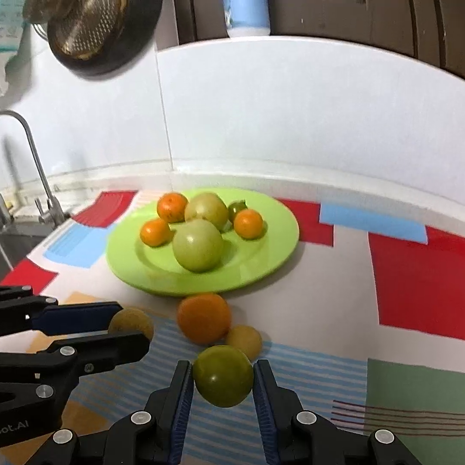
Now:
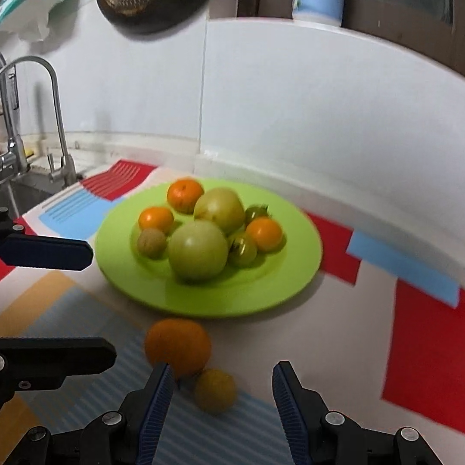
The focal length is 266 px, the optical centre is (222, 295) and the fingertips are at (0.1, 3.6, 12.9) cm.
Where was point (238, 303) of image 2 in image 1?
[241, 277]
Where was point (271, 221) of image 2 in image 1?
[252, 211]
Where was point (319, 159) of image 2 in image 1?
[277, 151]
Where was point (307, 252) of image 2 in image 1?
[286, 229]
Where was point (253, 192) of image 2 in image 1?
[229, 192]
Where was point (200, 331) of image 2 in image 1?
[219, 300]
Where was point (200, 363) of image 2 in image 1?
[226, 324]
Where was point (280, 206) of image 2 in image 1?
[255, 198]
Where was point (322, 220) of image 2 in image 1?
[292, 201]
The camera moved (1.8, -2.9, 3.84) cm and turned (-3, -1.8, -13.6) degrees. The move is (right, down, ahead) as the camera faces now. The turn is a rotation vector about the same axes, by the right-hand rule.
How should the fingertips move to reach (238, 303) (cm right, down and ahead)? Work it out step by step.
Match in image 1: (241, 277)
Lens distortion: small
Without the rotation = (241, 277) rotated by (3, 1.8, 13.6) degrees = (255, 269)
Parallax in y = 269 - 303 = -34 px
Pixels from centre = 269 - 295 = -26 px
Depth = (focal length * move down - pixels from centre * move ahead) / parallax = (266 * (-2.9) - (-26) * 3.84) / (-34) = (-771.4 - (-99.84)) / (-34) = -671.56 / (-34) = 19.8 cm
Right of the camera = (x - centre x) * depth / focal length = (238 - 222) * 19.8 / 266 = 1.2 cm
Down from the camera = (y - centre y) * depth / focal length = (303 - 295) * 19.8 / 266 = 0.6 cm
Offset = (right, down, depth) - fingertips = (1.2, 0.6, 19.8) - (0.1, 3.6, 12.9) = (1.1, -3.0, 6.9) cm
Is that point where the fingertips would close? no
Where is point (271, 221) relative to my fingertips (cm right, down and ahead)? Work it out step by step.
Match in image 1: (252, 211)
Lens distortion: too large to triangulate
Depth ≈ 23.8 cm
Right of the camera ≈ 4.6 cm
Down from the camera ≈ -6.9 cm
Offset = (right, down, depth) - fingertips = (4.6, -6.9, 23.8) - (0.1, 3.6, 12.9) = (4.5, -10.5, 10.9) cm
Is that point where the fingertips would close? no
